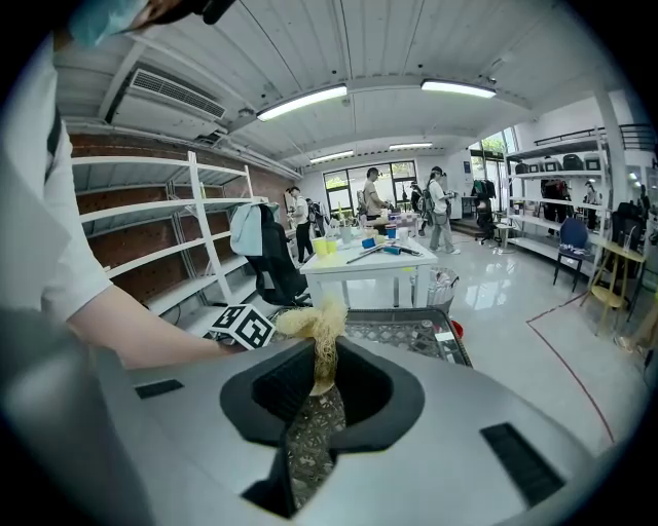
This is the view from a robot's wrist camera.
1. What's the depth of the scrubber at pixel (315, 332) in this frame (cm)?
Approximately 9.8 cm
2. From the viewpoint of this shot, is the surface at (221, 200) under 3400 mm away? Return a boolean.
True
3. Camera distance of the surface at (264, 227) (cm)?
Approximately 103.6 cm
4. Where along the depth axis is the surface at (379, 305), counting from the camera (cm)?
Approximately 154.4 cm
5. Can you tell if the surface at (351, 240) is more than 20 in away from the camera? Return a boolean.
True
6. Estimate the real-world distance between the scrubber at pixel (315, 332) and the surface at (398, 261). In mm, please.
Approximately 598 mm
